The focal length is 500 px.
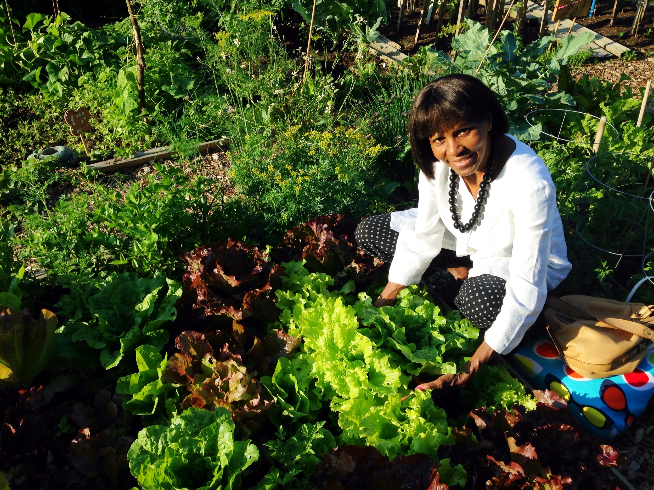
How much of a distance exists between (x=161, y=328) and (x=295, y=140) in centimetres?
176

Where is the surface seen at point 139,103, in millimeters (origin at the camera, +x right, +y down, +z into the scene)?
(-1687, -1268, 4523)

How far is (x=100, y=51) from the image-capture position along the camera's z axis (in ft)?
16.4

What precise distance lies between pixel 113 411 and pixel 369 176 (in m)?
2.26

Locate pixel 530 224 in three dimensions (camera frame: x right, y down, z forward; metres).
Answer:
(0.90, -0.09, 2.24)

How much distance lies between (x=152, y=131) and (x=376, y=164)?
207cm

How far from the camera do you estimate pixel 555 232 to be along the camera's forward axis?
257 centimetres

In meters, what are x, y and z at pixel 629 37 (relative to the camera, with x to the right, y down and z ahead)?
(3.63, -2.49, 6.04)

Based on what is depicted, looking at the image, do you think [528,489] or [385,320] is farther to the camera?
[385,320]

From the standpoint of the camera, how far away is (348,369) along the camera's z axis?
2.24 m

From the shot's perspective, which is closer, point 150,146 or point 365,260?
point 365,260

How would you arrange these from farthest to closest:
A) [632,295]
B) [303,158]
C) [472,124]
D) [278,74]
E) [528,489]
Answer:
[278,74]
[303,158]
[632,295]
[472,124]
[528,489]

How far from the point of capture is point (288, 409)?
7.01 ft

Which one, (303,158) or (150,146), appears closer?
(303,158)

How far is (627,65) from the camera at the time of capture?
18.1 feet

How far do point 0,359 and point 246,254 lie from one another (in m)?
1.26

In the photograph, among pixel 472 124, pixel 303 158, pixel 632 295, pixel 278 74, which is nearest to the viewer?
pixel 472 124

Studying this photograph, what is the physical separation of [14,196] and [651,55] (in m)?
6.61

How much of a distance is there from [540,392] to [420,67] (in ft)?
11.7

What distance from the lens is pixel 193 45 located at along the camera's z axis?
226 inches

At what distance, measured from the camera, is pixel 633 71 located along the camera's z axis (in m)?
5.42

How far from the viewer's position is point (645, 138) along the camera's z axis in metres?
3.85

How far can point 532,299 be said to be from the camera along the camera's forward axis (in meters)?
2.29
